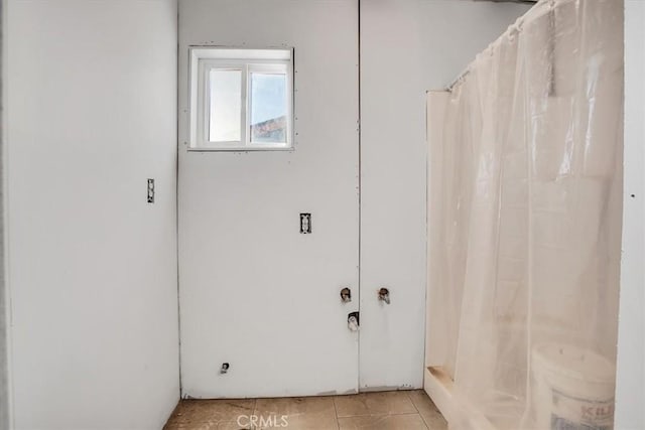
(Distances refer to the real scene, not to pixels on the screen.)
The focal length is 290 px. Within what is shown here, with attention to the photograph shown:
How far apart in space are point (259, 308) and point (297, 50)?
1.44m

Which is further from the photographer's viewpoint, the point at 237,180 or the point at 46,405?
the point at 237,180

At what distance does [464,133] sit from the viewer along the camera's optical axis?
1.47 meters

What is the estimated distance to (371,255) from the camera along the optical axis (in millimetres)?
1648

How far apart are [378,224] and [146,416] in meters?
1.38

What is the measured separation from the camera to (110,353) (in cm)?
98

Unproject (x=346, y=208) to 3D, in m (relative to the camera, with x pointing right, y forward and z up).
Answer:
(0.13, 1.63, 0.03)

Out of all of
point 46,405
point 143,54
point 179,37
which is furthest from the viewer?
point 179,37

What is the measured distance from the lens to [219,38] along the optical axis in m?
1.60

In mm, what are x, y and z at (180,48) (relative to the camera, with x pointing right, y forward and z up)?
(-773, 1592, 907)

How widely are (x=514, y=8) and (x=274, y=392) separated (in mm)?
2582

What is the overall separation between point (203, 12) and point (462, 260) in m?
1.91

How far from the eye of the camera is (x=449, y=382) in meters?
1.54

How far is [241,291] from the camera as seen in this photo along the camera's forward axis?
5.28ft

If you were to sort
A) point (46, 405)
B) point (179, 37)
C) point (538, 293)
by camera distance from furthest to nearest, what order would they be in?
1. point (179, 37)
2. point (538, 293)
3. point (46, 405)

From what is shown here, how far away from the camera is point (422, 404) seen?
156 cm

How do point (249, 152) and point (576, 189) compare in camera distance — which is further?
point (249, 152)

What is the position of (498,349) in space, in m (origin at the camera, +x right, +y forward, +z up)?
(0.68, 1.13, -0.52)

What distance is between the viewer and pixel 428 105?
5.41 feet

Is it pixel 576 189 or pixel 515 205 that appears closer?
pixel 576 189

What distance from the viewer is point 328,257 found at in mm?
1628

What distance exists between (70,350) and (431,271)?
156 cm

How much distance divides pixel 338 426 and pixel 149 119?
166 cm
